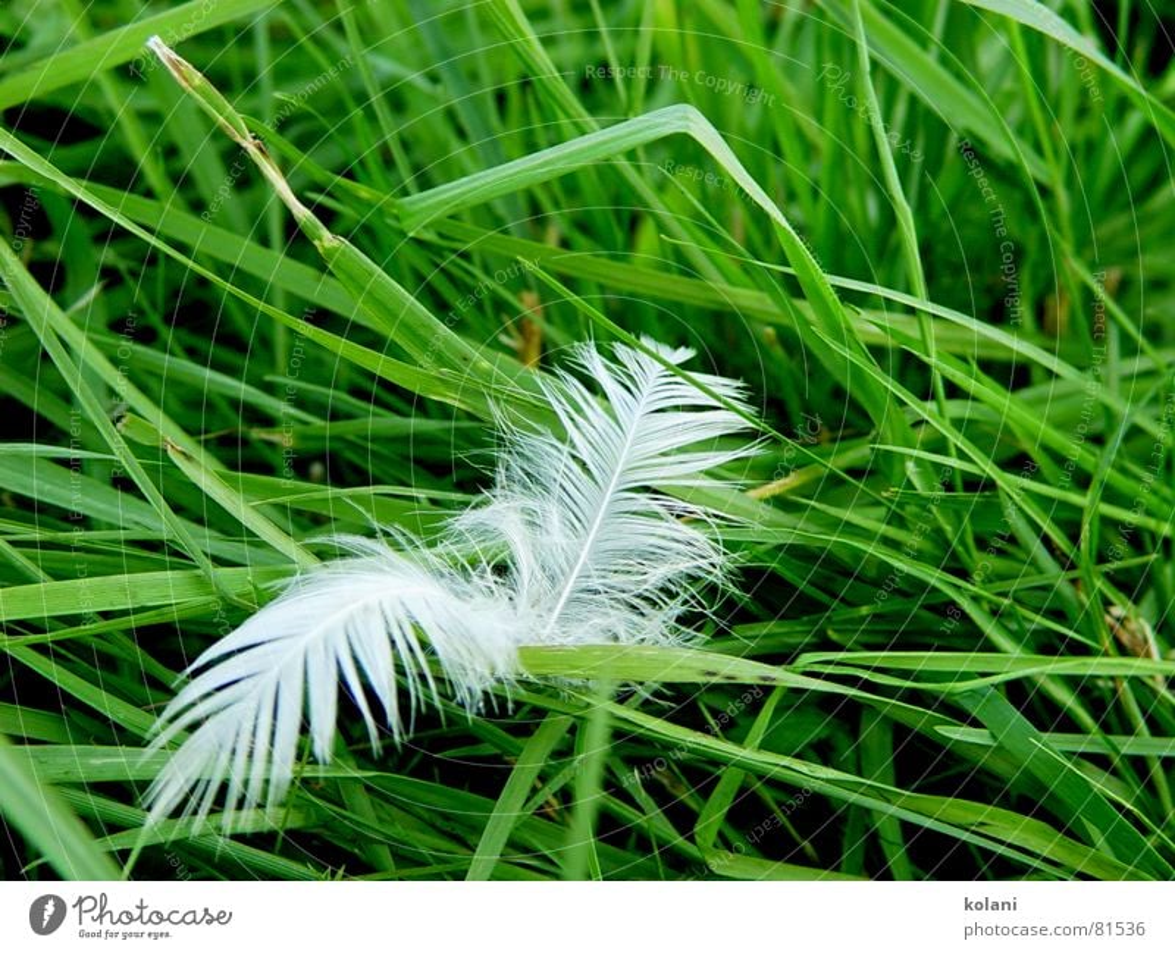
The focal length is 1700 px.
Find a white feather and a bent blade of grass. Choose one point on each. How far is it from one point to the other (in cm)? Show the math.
White feather: at (464, 605), depth ≈ 18.6 cm
Bent blade of grass: at (732, 166), depth ≈ 19.1 cm
Difference in the image plane ≈ 5.7 cm
Depth difference = 19.1 - 18.6 = 0.5 cm
Straight-line distance = sqrt(difference in the image plane^2 + depth difference^2) = sqrt(5.7^2 + 0.5^2) = 5.7 cm
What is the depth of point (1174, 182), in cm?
24.7
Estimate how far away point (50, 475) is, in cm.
20.6
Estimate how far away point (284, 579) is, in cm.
19.5
